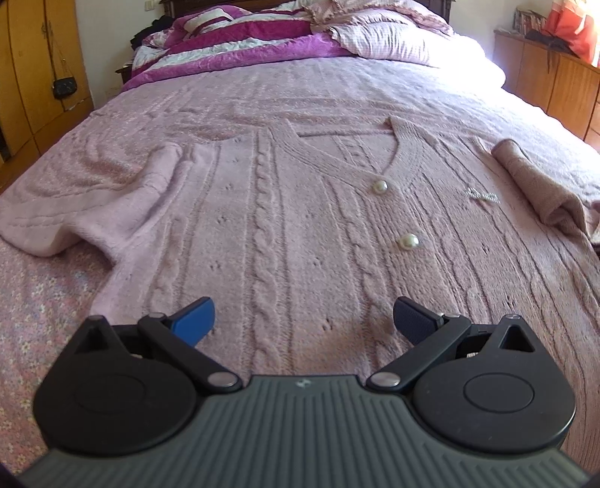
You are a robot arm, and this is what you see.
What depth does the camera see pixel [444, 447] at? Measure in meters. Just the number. 0.038
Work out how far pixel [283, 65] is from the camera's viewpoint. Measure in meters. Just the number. 0.884
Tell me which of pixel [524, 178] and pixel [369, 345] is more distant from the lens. pixel [524, 178]
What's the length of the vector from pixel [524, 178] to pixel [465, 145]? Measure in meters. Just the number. 0.110
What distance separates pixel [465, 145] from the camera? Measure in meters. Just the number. 0.333
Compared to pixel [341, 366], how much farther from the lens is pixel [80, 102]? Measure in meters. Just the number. 1.523
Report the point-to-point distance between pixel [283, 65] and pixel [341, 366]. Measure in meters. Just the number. 1.008
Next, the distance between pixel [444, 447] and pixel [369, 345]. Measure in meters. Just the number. 0.109
